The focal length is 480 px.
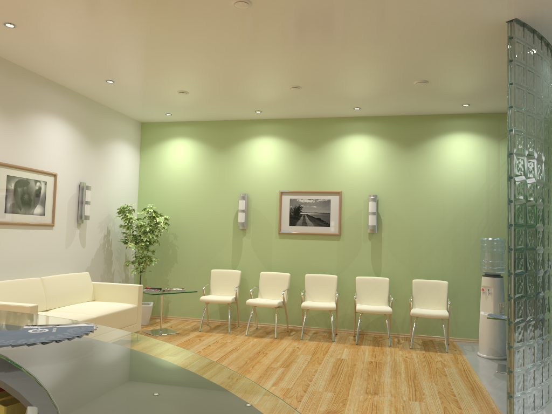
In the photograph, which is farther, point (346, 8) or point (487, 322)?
point (487, 322)

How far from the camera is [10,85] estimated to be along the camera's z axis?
216 inches

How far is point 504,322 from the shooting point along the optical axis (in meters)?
6.00

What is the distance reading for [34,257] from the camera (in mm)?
5895

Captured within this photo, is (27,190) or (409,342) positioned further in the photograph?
(409,342)

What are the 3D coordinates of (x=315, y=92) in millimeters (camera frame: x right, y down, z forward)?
(515, -1509, 6297)

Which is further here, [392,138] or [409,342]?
[392,138]

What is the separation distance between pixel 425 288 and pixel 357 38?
152 inches

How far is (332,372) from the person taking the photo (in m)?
5.14

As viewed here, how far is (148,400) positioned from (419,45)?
4.54m

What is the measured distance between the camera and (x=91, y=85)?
20.6ft

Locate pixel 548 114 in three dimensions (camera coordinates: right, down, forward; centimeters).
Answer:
(258, -88, 452)

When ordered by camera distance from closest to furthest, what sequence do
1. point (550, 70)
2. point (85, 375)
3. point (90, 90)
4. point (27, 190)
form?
1. point (85, 375)
2. point (550, 70)
3. point (27, 190)
4. point (90, 90)

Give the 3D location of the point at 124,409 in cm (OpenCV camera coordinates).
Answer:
(-27, 36, 86)

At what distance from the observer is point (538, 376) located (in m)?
4.18

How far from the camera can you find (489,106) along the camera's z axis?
22.0 ft

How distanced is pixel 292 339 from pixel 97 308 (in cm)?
265

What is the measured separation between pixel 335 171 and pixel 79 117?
12.6 feet

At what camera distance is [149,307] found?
7.38m

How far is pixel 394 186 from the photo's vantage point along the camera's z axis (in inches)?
287

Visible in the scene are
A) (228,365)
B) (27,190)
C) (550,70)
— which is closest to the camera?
(550,70)

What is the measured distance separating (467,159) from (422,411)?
4173 mm

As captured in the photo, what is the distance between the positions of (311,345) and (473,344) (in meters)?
2.34
